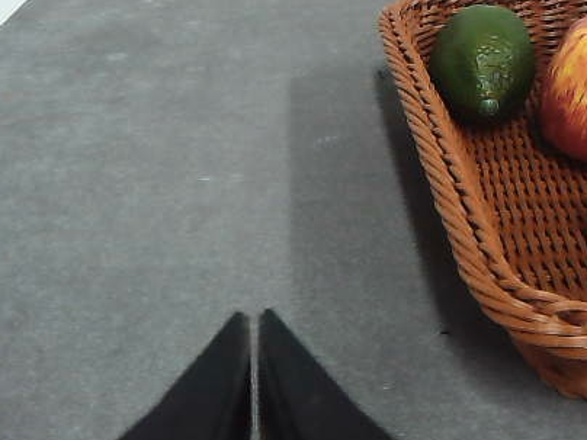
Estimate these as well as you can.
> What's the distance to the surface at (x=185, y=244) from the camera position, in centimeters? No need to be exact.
33 centimeters
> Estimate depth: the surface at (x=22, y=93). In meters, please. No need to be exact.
0.48 meters
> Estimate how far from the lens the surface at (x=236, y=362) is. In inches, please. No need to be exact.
4 inches
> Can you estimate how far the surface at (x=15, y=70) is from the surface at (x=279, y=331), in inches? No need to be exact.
19 inches
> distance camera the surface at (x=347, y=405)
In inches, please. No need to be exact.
4 inches
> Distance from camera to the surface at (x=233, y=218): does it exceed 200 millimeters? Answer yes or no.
yes
